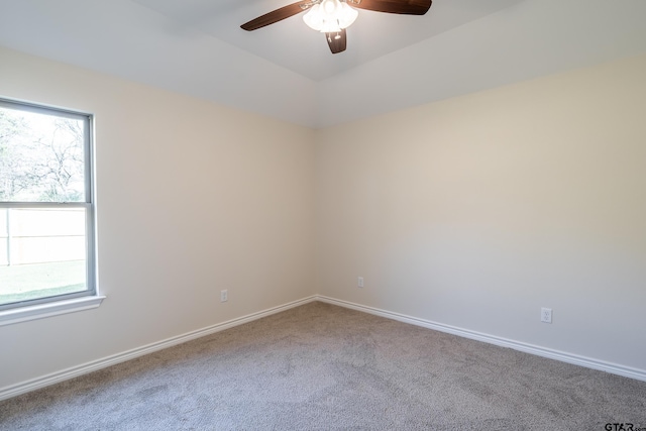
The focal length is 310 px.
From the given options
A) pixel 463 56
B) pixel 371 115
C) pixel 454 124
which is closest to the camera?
pixel 463 56

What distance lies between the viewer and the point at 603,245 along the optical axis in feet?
7.86

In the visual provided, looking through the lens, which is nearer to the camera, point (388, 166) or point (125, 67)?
point (125, 67)

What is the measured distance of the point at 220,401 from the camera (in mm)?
2051

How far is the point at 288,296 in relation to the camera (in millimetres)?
3986

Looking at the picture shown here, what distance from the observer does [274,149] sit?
3781mm

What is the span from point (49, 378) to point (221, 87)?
2707mm

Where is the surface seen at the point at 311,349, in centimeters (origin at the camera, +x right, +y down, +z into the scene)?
(-10, 121, 280)

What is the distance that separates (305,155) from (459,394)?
313 cm

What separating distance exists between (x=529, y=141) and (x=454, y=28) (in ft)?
3.76

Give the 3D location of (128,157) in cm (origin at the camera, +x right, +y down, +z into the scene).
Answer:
(-163, -48, 261)

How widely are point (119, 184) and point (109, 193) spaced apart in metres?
0.11

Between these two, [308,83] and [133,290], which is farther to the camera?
[308,83]

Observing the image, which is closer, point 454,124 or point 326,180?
point 454,124

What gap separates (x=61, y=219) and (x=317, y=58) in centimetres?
253

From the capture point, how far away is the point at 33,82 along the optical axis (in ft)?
7.12

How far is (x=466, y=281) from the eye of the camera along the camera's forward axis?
121 inches

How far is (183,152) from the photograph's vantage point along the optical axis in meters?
2.95

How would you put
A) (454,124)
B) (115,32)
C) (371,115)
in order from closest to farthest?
(115,32) → (454,124) → (371,115)

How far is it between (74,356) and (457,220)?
137 inches

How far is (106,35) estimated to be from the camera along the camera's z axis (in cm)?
220

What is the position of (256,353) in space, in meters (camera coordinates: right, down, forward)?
(-0.58, 1.21, 2.72)

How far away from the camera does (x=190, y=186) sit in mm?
3004
